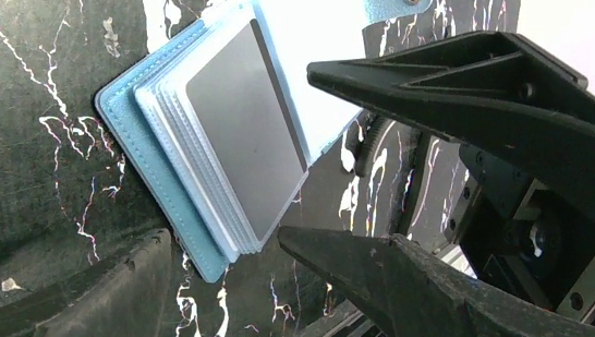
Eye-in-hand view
pixel x=489, y=224 range from camera ... 21.9cm.
farther item, pixel x=396, y=134 vs pixel x=164, y=153 ... Pixel x=396, y=134.
nearer of pixel x=399, y=245 and pixel x=133, y=113 ... Pixel x=399, y=245.
further back: pixel x=16, y=127 or pixel x=293, y=331 ... Pixel x=293, y=331.
pixel x=489, y=224–pixel x=396, y=134 distance ... 15.0cm.
estimated 3D distance, pixel x=293, y=331 to pixel x=399, y=245 ... 18.0cm.
